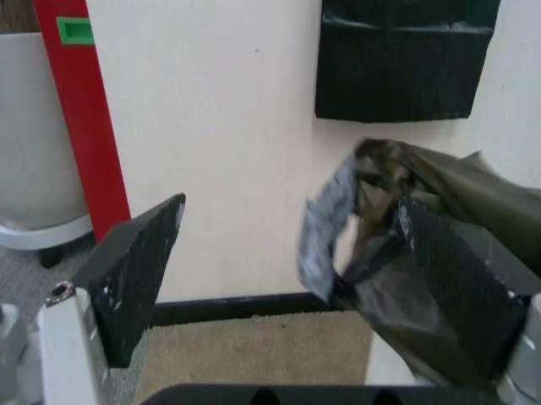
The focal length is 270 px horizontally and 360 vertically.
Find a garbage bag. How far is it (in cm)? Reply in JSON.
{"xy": [399, 59], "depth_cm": 47.5}
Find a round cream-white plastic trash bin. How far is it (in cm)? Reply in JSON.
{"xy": [44, 214], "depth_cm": 77.3}
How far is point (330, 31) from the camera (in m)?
0.456
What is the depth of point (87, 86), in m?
0.610
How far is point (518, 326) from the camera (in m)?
0.071
